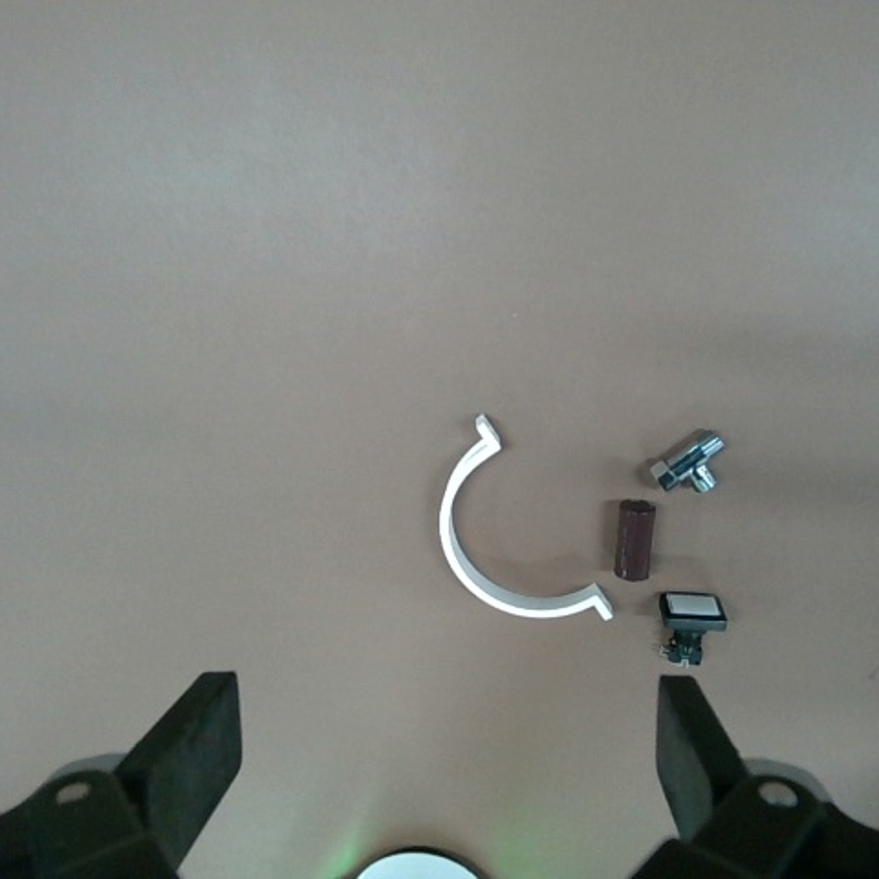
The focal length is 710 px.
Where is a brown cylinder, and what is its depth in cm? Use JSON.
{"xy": [636, 513], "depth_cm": 56.1}
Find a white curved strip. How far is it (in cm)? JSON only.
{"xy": [586, 599], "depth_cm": 58.8}
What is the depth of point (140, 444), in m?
0.595
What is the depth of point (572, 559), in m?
0.603
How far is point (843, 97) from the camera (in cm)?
49.5
